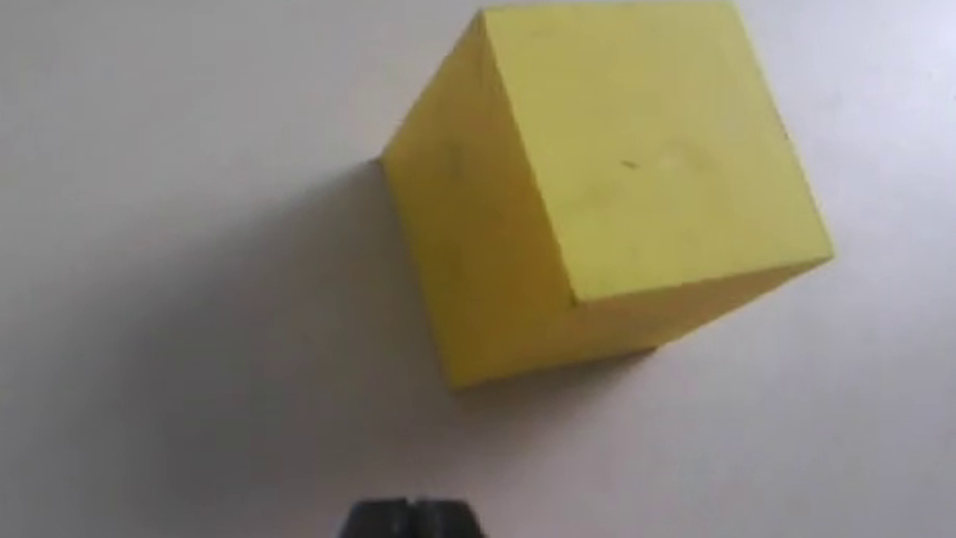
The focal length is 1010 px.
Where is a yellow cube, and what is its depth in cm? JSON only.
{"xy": [600, 186], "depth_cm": 17.9}
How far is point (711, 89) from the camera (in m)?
0.196
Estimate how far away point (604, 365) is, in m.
0.237
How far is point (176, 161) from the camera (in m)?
0.218
